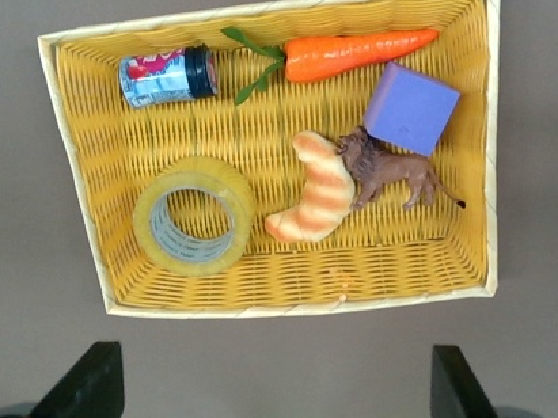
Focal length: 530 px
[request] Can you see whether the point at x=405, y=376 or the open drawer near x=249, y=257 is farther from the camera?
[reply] No open drawer visible.
